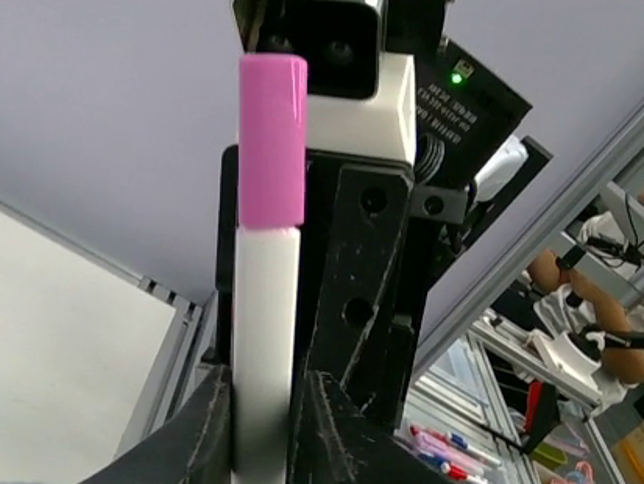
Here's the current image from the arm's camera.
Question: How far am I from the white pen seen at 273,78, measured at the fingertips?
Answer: 7.4cm

